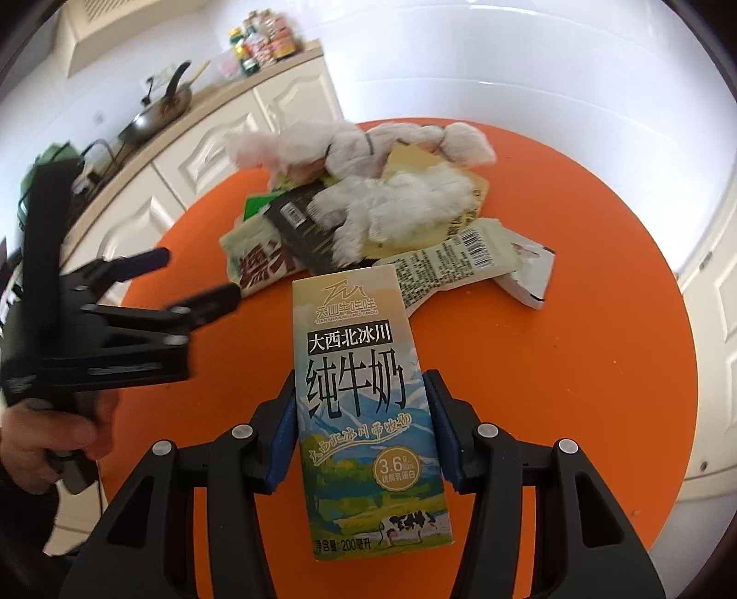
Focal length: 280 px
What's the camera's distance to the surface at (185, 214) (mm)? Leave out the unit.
339
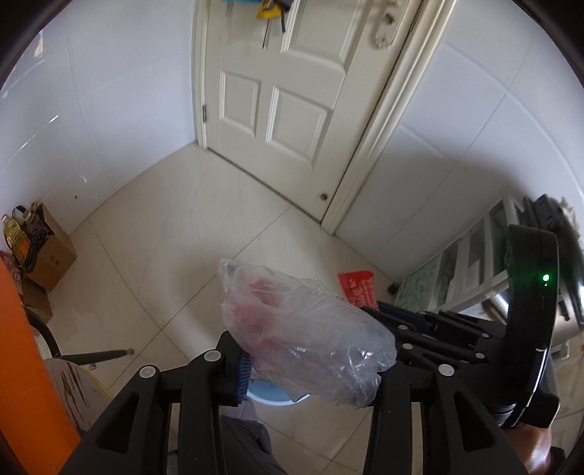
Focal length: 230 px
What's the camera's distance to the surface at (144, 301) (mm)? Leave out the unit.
694
